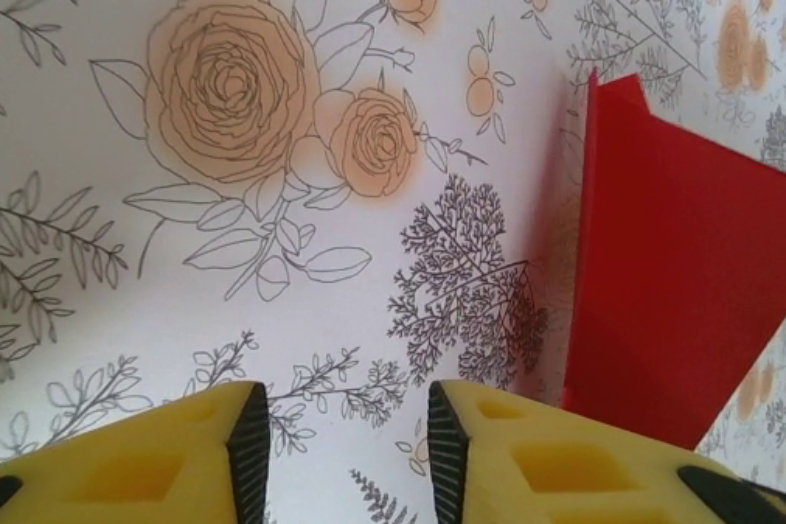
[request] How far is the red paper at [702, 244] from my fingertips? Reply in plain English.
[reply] The gap between the jaw tips and the red paper at [702, 244] is about 14.9 cm.
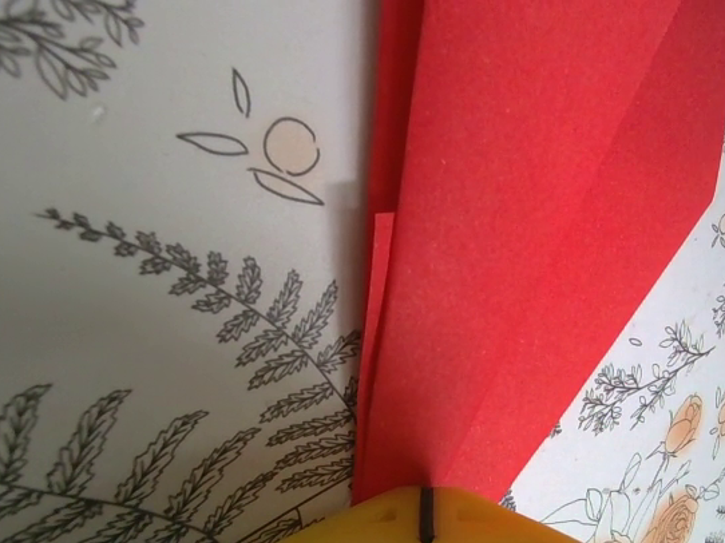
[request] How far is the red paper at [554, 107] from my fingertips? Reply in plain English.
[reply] The gap between the jaw tips and the red paper at [554, 107] is about 7.5 cm.
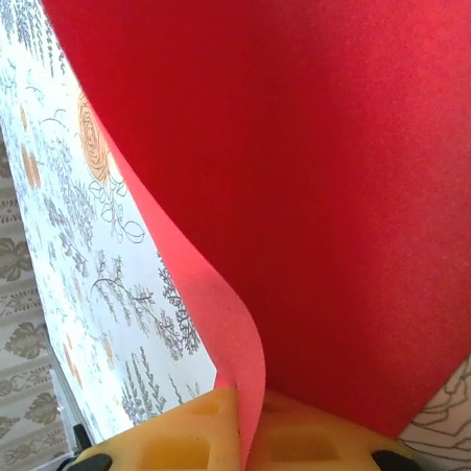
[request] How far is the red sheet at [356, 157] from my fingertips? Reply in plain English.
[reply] The gap between the jaw tips and the red sheet at [356, 157] is about 6.2 cm.
